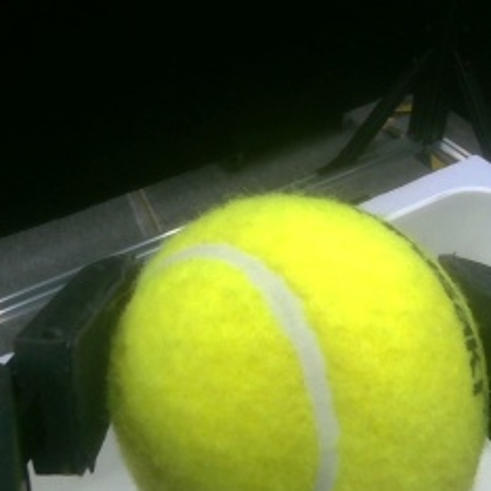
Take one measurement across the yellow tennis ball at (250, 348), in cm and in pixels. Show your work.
Actual size ≈ 6.1 cm
Endpoints: (112, 348), (481, 348)
Size in the image = 481 − 112 = 369 px
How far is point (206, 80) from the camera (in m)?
1.07
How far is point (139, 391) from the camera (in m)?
0.07
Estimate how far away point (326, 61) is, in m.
1.18
